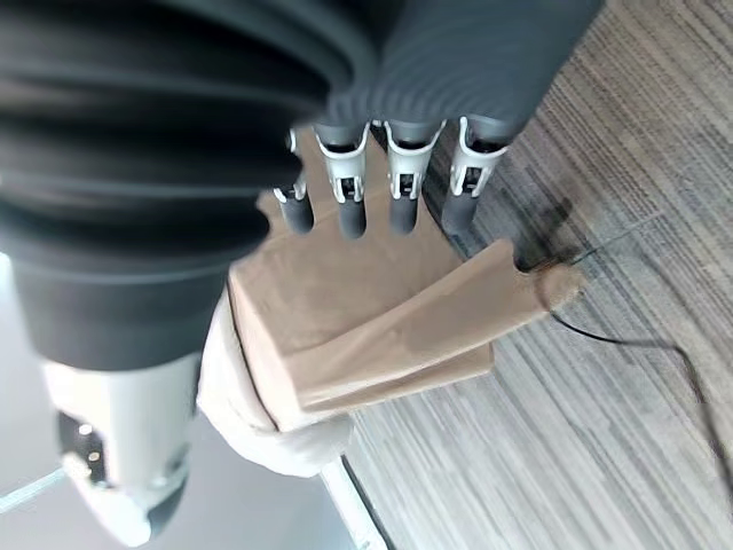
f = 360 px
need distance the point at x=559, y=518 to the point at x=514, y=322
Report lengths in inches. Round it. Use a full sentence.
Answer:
A string stretched from the point at x=559, y=518 to the point at x=514, y=322 would measure 24 inches.
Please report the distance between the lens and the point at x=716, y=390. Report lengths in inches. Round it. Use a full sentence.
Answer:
Seen from the camera, the point at x=716, y=390 lies at a depth of 21 inches.
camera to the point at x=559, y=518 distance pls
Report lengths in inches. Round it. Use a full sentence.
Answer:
The camera sees the point at x=559, y=518 at a depth of 32 inches.
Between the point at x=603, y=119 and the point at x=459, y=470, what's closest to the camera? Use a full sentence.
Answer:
Weighing the point at x=603, y=119 against the point at x=459, y=470 for camera distance, the nearer is the point at x=603, y=119.
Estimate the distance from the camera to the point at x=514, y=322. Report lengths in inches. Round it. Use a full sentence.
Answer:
From the look of it, the point at x=514, y=322 is 21 inches from the camera.
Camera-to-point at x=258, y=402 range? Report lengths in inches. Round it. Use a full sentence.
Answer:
The point at x=258, y=402 sits 22 inches from the camera.
